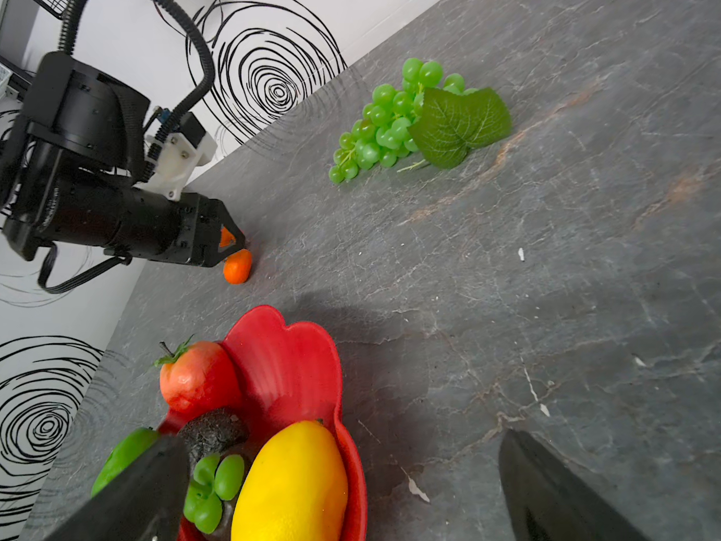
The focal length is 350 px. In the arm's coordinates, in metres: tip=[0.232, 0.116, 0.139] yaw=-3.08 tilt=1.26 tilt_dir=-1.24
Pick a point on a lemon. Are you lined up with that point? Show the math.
Lemon: at (292, 499)
Spot straight below the gripper: (509, 498)
Offset right in the picture ≈ -0.096 m
Offset up in the picture ≈ 0.003 m
Picture right, in the arm's axes = (cos(yaw), sin(yaw)) = (cos(-3.08), sin(-3.08)) = (-0.998, -0.062)
Picture up, in the arm's axes = (-sin(yaw), cos(yaw)) = (0.062, -0.998)
Move = offset right * picture right + offset up * picture up = -0.096 * (-0.998, -0.062) + 0.003 * (0.062, -0.998) = (0.096, 0.003) m
Goal = tip + move = (0.232, 0.116) + (0.096, 0.003) = (0.328, 0.119) m
Distance to move = sqrt(0.096^2 + 0.003^2) = 0.096 m
Lined up (within 0.02 m)? 0.096 >= 0.02, so no
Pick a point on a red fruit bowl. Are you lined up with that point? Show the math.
Red fruit bowl: at (285, 360)
Spot straight below the gripper: (509, 498)
Offset right in the picture ≈ -0.150 m
Offset up in the picture ≈ 0.102 m
Picture right, in the arm's axes = (cos(yaw), sin(yaw)) = (cos(-3.08), sin(-3.08)) = (-0.998, -0.062)
Picture up, in the arm's axes = (-sin(yaw), cos(yaw)) = (0.062, -0.998)
Move = offset right * picture right + offset up * picture up = -0.150 * (-0.998, -0.062) + 0.102 * (0.062, -0.998) = (0.156, -0.092) m
Goal = tip + move = (0.232, 0.116) + (0.156, -0.092) = (0.388, 0.024) m
Distance to move = sqrt(0.156^2 + (-0.092)^2) = 0.181 m
Lined up (within 0.02 m)? 0.181 >= 0.02, so no
